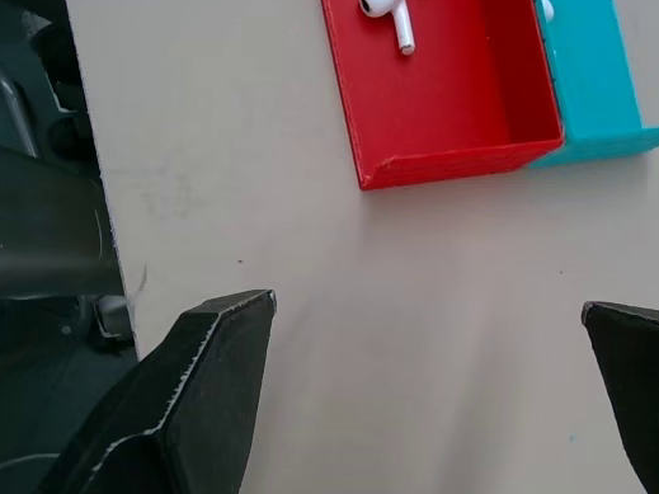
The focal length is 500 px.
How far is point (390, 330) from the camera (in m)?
0.184
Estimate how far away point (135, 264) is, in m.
0.161
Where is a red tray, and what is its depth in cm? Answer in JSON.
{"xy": [464, 108], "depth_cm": 20.4}
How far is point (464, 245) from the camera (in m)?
0.198
